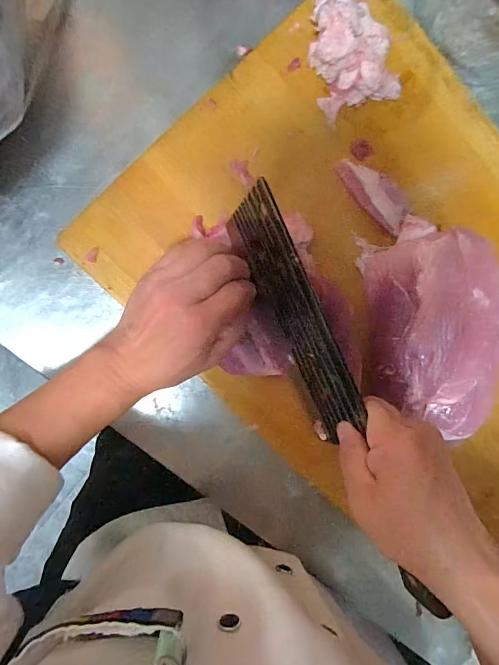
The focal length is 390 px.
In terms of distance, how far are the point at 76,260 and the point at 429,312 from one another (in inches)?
11.31

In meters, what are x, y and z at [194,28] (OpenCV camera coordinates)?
(-0.048, -0.266, 0.336)

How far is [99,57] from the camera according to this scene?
324 mm

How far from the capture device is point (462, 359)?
0.32m

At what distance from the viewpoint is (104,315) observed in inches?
13.30

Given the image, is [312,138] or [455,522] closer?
[455,522]

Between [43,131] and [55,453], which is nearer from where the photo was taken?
[55,453]

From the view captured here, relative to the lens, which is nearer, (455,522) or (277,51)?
(455,522)

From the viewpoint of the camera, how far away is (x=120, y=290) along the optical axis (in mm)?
316

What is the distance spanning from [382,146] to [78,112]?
0.26m

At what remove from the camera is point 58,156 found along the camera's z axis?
324mm

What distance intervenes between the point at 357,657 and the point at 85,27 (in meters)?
0.49

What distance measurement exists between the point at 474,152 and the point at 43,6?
38.8 cm

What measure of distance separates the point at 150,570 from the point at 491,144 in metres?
0.48

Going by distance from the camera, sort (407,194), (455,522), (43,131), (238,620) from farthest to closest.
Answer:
(407,194), (43,131), (238,620), (455,522)

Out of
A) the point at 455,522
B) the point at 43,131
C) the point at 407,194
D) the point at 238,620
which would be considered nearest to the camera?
the point at 455,522

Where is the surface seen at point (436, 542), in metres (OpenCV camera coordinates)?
(0.098, 0.110, 0.204)

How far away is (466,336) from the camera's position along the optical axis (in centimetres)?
32.2

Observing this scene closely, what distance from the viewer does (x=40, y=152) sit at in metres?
0.32

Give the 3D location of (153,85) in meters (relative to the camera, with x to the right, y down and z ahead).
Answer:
(-0.084, -0.217, 0.339)

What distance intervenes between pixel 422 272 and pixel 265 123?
0.18 m

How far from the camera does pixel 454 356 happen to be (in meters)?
0.32

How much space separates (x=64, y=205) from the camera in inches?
12.88
